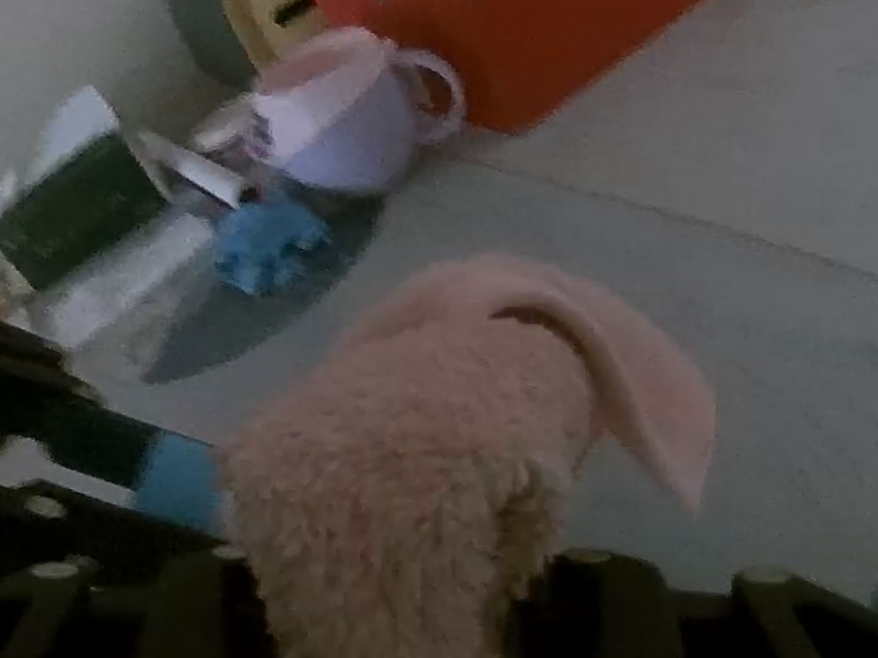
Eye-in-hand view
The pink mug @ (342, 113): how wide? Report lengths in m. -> About 0.123 m.
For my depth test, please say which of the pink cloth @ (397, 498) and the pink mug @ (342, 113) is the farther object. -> I'd go with the pink mug.
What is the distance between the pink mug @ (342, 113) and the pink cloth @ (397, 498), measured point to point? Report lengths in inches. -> It's about 16.5 in.
